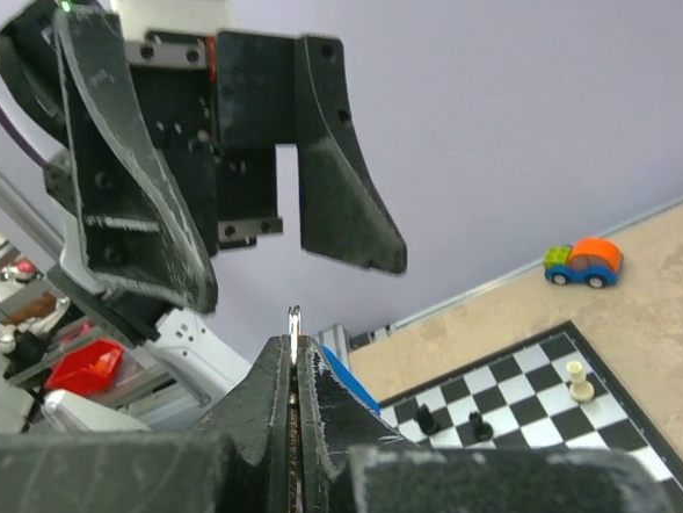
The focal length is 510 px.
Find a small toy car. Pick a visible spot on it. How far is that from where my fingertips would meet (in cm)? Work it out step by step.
Where the fingertips would meet: at (292, 375), depth: about 14.8 cm
Small toy car: at (585, 261), depth: about 70.3 cm
Ahead = object depth - fingertip depth = 70.3 - 14.8 = 55.5 cm
Right of the fingertips: about 40.3 cm
Down from the fingertips: about -6.0 cm
Total distance = sqrt(ahead^2 + right^2 + down^2) = sqrt(55.5^2 + 40.3^2 + (-6.0)^2) = 68.9 cm
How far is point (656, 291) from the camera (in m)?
0.66
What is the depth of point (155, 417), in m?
1.02
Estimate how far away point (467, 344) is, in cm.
75.5
